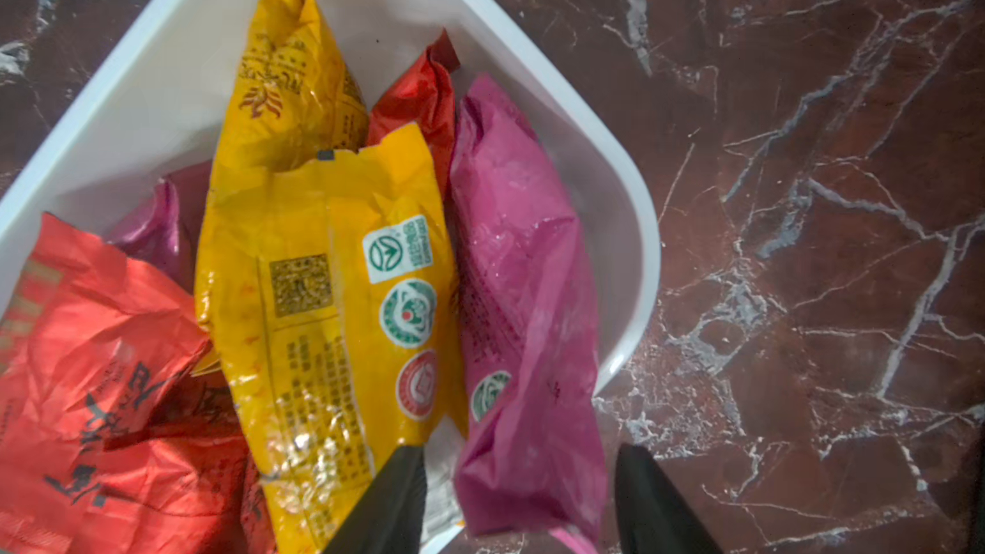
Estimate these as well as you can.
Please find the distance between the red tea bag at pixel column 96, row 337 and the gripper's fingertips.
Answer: That's about 0.138 m.
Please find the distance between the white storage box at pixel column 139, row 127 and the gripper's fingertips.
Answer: That's about 0.151 m.
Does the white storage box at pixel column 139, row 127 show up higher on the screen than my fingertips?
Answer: Yes.
